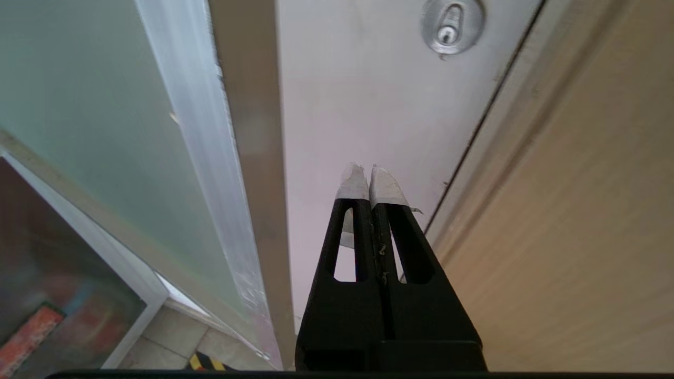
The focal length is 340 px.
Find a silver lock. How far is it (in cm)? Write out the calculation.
Pixel: (453, 19)
Edge pixels: (422, 27), (483, 27)
Size in the image = 483 − 422 = 61 px
Real size ≈ 4.9 cm
Distance from the camera = focal length × real size ÷ size in the image = 340 × 4.9 ÷ 61 = 27.3 cm
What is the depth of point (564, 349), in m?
0.25
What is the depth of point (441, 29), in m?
0.28
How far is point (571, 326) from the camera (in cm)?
22.5
